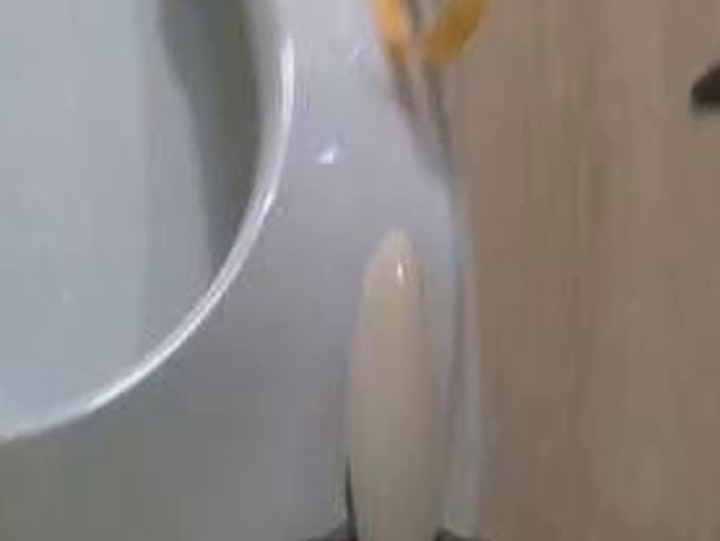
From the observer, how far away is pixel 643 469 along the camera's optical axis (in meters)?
0.619

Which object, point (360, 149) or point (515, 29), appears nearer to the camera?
point (360, 149)

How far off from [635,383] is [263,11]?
1.269ft

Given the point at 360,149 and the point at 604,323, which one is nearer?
the point at 360,149

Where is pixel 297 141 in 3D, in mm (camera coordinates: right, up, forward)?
(-21, 32, 281)

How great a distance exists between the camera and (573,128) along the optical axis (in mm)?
655

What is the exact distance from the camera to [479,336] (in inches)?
27.13

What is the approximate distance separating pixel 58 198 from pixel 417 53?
0.141m

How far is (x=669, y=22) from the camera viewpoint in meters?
0.641

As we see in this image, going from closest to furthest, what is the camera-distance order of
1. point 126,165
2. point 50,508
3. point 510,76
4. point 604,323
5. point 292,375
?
point 50,508, point 292,375, point 126,165, point 604,323, point 510,76

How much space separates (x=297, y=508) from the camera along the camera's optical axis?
0.894 ft

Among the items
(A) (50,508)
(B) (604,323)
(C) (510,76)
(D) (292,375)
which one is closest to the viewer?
(A) (50,508)

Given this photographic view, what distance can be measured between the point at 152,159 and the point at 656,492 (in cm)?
44.6

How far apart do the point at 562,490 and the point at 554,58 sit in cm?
26.1

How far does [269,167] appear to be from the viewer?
27.3 cm

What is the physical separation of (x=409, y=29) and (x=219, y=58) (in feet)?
0.247

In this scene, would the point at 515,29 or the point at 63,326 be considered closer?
the point at 63,326

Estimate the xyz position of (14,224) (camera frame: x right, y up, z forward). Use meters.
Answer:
(-0.120, 0.012, 0.291)

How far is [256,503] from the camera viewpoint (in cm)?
26.1

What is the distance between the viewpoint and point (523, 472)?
64.1 cm

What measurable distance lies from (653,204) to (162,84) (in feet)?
1.259

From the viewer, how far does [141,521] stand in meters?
0.235

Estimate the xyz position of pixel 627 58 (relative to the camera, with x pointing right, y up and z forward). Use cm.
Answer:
(20.0, 11.9, 63.3)
